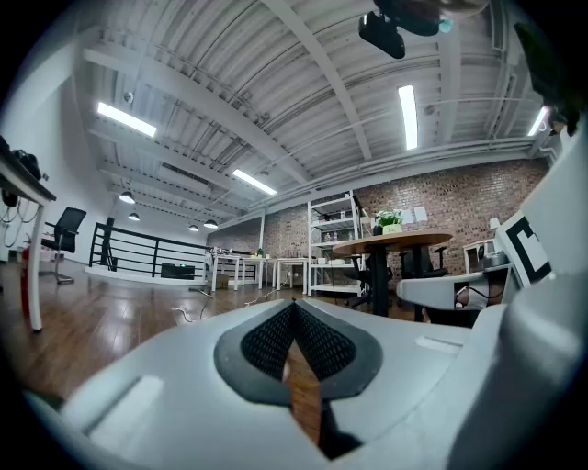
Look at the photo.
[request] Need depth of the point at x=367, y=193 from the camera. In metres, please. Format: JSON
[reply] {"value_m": 2.94}
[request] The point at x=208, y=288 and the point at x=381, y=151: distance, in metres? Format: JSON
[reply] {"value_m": 4.87}
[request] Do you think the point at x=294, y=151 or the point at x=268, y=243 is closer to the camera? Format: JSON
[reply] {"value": "point at x=294, y=151"}
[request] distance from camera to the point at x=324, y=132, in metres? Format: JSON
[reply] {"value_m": 2.33}
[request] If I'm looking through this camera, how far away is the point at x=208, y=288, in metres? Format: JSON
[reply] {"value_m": 2.56}
